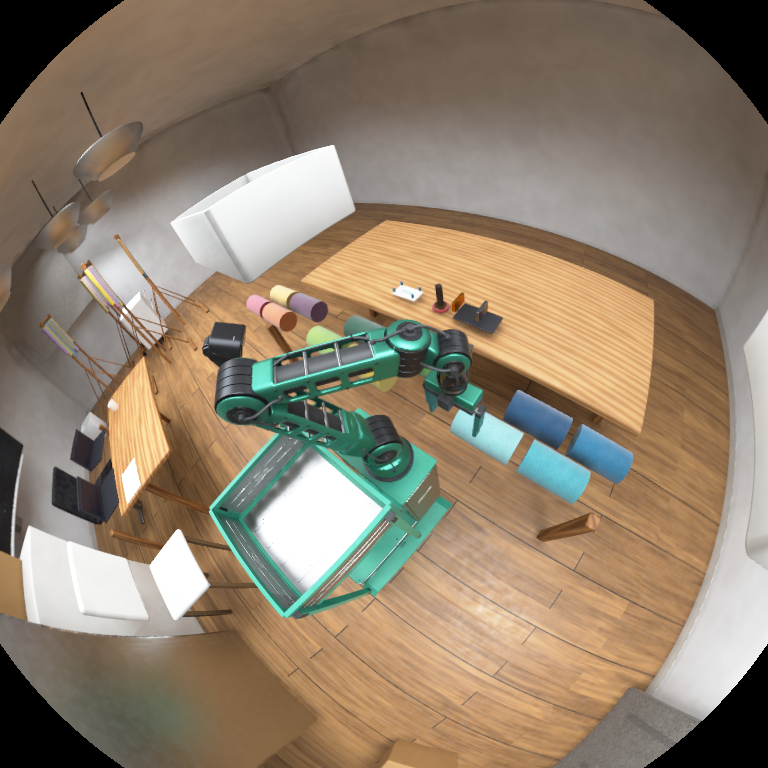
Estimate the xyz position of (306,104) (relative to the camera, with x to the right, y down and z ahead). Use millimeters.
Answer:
(-1480, -5338, 3267)

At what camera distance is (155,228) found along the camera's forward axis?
334.9cm

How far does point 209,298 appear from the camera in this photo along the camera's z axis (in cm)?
405.6

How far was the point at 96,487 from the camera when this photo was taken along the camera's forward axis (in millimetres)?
1221

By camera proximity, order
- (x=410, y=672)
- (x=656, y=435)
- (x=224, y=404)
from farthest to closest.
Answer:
(x=656, y=435) → (x=410, y=672) → (x=224, y=404)

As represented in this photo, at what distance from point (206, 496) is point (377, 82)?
5650 millimetres

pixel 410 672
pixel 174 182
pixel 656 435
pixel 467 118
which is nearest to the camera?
pixel 410 672

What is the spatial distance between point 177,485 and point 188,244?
2369mm

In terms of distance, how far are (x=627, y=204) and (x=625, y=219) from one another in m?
0.206

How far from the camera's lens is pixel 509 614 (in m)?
1.067

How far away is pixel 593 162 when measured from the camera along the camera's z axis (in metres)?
1.812

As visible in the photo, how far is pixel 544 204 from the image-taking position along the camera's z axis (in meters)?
2.725

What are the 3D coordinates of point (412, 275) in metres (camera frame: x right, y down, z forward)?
(0.179, -0.681, 1.659)

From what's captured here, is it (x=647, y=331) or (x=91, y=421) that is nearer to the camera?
(x=647, y=331)

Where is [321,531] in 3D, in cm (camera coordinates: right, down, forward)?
(-20.7, 48.7, 82.0)

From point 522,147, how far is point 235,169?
203.30 inches

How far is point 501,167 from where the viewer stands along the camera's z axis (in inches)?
106.20

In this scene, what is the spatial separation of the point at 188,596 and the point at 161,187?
234.40 inches

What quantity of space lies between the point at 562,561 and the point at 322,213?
1948 millimetres

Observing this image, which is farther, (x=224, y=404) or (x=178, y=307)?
(x=178, y=307)

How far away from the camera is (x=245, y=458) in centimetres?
205.2

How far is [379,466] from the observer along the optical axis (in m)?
0.844

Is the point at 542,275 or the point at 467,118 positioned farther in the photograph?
the point at 467,118
